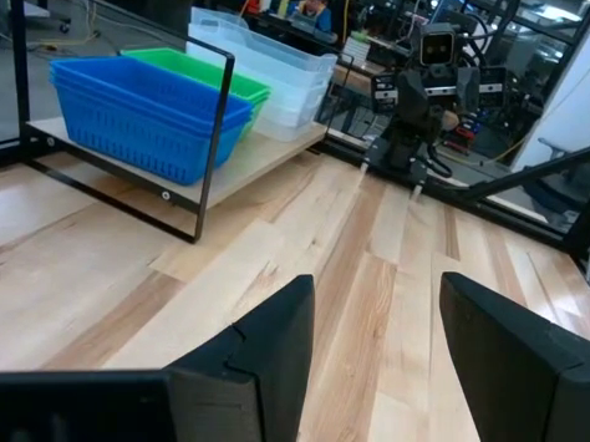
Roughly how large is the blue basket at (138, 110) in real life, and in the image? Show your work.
Real size ~ 14.7 cm
Edges: (51, 80), (209, 141)
Size in pixels = sqrt((209 - 51)**2 + (141 - 80)**2) = 169 px
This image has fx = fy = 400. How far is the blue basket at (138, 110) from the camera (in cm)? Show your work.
Depth = focal length * real size / size in pixels = 400 * 14.7 / 169 = 34.8 cm
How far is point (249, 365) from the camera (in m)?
0.060
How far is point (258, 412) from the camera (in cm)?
5.9
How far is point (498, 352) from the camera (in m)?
0.074
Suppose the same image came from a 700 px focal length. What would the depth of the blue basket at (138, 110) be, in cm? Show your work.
Depth = focal length * real size / size in pixels = 700 * 14.7 / 169 = 60.9 cm
